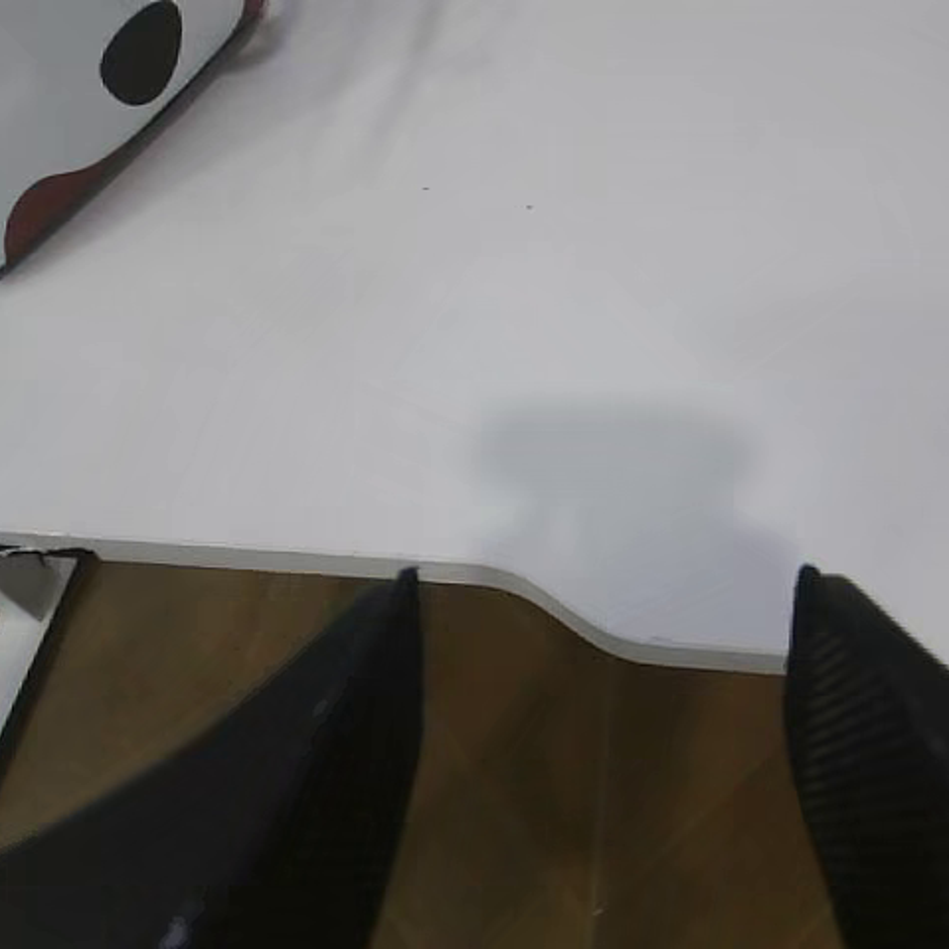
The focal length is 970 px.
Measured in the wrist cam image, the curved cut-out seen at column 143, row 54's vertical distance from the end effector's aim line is 4.9 cm up.
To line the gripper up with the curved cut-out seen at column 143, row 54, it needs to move 19.3 cm to the left.
